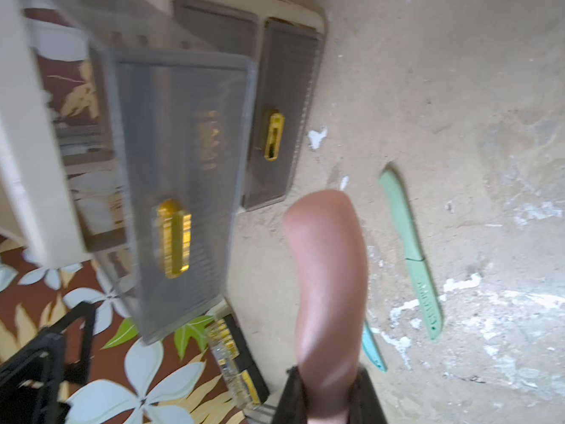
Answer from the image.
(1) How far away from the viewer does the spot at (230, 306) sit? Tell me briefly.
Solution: The camera sees the spot at (230, 306) at a depth of 66.5 centimeters.
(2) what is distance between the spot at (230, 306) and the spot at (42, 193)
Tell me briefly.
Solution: The estimated distance from the spot at (42, 193) to the spot at (230, 306) is 49.2 centimeters.
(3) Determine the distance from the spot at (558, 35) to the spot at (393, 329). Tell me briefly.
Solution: Going straight from the spot at (558, 35) to the spot at (393, 329) covers 28.5 centimeters.
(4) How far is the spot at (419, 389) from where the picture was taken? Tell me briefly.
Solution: The spot at (419, 389) sits 30.7 centimeters from the camera.
